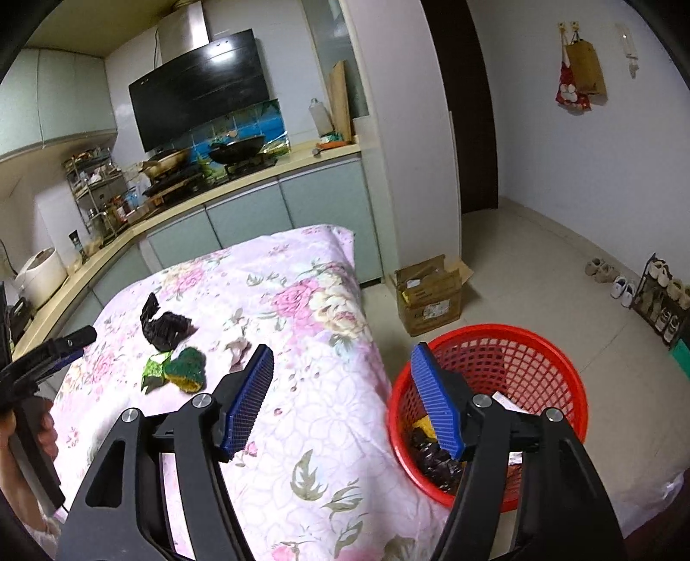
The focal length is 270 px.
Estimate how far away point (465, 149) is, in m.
1.741
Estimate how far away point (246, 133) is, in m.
1.371
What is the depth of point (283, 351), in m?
0.284
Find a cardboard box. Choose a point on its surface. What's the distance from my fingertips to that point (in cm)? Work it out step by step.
Where the fingertips would meet: pixel (344, 357), depth ≈ 12.9 cm
Cardboard box: pixel (427, 287), depth ≈ 101.8 cm
Ahead = object depth − fingertip depth = 101.8 − 12.9 = 88.9 cm
Right of the fingertips ≈ 33.6 cm
Down from the fingertips ≈ -2.3 cm
Distance = √(ahead² + right² + down²) = √(88.9² + 33.6² + (-2.3)²) = 95.1 cm
